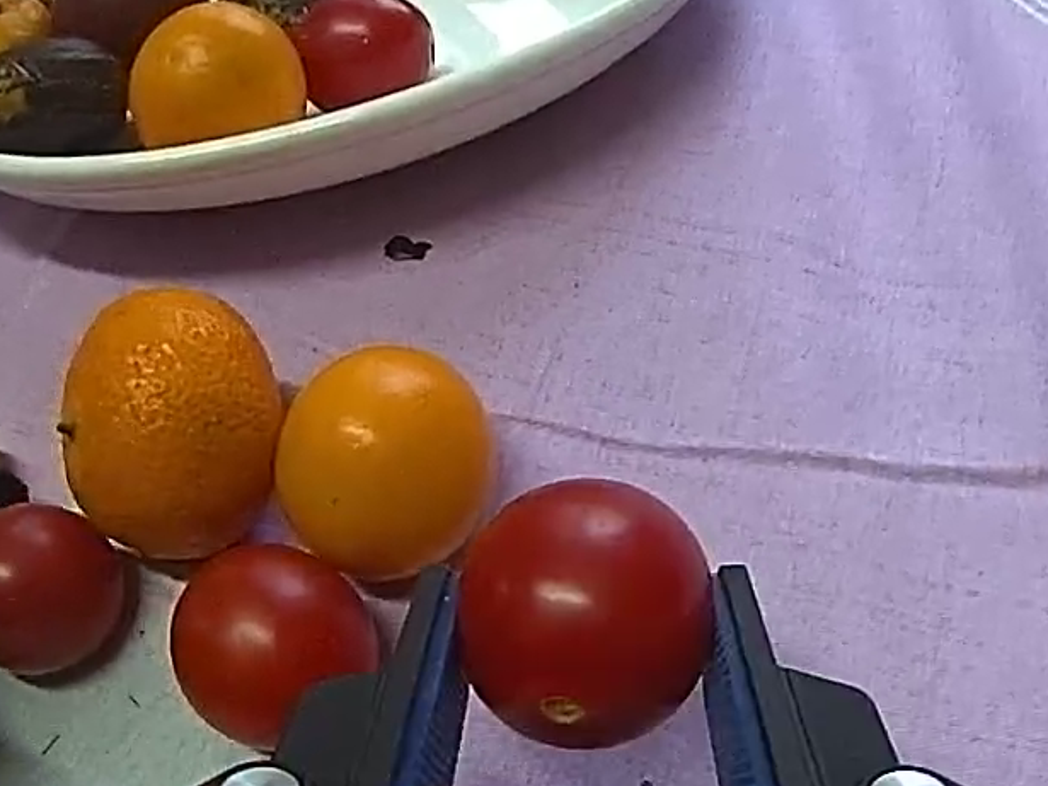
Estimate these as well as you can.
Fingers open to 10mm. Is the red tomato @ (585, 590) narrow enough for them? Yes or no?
No

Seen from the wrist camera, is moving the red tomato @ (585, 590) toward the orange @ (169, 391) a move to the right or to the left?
Left

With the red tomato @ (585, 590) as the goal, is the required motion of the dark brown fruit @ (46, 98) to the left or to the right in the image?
Right

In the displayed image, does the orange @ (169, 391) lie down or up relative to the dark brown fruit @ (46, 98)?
Down

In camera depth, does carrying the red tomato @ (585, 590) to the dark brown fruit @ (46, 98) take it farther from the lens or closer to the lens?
Farther

